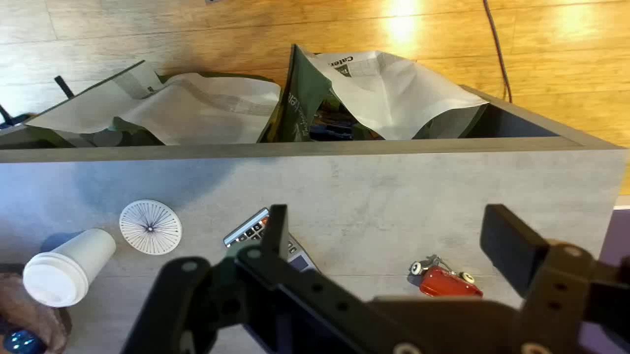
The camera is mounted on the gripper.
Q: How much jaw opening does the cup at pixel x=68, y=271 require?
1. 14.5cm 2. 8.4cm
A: 2
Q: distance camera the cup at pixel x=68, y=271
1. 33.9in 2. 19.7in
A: 2
